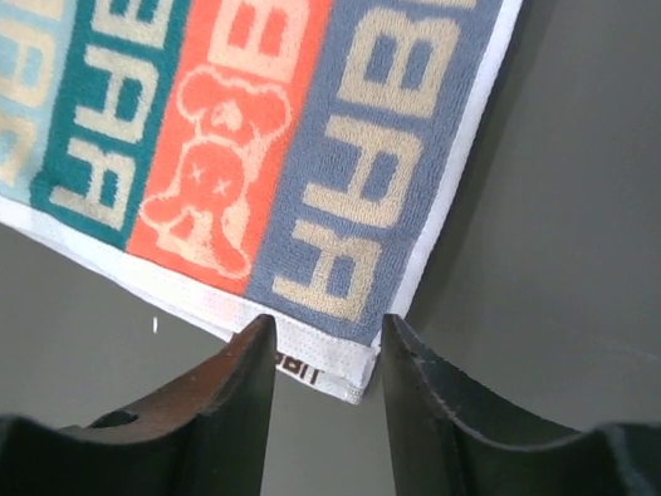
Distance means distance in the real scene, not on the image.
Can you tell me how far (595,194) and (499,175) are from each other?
0.033m

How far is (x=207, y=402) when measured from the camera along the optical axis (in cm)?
8.3

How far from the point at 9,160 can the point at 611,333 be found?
28.8cm

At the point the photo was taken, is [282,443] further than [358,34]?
Yes

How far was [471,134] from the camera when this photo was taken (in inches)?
6.97

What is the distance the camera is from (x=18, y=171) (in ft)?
0.829

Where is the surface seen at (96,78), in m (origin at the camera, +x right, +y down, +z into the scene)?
(-0.108, -0.078, 0.228)

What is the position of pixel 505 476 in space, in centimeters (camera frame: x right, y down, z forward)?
(1.7, 2.2, 4.5)

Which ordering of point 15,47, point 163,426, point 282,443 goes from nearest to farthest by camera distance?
point 163,426, point 282,443, point 15,47

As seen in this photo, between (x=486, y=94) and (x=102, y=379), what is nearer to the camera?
(x=486, y=94)

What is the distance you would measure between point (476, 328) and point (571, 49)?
104 millimetres

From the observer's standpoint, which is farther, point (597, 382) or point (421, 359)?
point (597, 382)

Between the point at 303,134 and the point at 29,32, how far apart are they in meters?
0.154

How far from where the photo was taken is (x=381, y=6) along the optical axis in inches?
7.26

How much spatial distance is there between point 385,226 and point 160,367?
13.4cm

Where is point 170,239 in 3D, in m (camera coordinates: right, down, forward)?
(-0.072, -0.004, 0.224)

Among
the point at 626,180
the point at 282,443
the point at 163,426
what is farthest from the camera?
the point at 282,443

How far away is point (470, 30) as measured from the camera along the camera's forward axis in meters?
0.173

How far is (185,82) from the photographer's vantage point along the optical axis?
0.214 metres

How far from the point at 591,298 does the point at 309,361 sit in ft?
0.366

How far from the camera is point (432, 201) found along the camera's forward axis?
0.183m

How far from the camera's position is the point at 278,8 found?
196 mm

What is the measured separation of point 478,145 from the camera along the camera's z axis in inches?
7.10
